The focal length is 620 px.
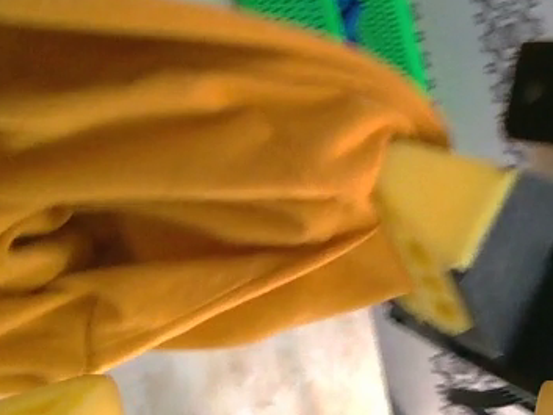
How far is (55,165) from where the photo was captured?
16.5cm

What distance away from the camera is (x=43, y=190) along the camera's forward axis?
16.4cm

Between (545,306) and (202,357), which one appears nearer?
(545,306)

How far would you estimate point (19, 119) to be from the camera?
0.508 feet

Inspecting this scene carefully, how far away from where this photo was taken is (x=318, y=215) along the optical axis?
0.172 metres

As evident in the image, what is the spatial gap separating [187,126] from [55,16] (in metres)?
0.041

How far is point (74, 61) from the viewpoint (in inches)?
6.37

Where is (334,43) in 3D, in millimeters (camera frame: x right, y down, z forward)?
(16, -45, 166)

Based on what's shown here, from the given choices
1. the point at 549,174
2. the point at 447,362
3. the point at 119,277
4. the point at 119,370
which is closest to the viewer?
the point at 119,277

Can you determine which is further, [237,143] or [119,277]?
[119,277]

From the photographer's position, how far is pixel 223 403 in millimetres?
434

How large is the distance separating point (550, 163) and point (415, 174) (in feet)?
0.308

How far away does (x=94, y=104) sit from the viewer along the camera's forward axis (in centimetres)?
15.7

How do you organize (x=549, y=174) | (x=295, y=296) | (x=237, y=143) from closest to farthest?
(x=237, y=143)
(x=295, y=296)
(x=549, y=174)

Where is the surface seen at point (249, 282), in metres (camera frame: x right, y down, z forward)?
(-0.008, 0.022, 0.184)

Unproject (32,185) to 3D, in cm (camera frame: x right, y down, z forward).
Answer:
(-6.3, -0.6, 16.4)

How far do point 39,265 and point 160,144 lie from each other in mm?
54

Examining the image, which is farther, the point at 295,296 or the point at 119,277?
the point at 295,296

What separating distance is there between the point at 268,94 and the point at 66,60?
53mm

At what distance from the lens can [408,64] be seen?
702 mm

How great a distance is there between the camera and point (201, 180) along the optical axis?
0.165 metres

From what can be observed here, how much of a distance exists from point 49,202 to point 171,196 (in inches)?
1.26

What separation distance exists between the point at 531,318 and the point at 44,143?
0.510 feet
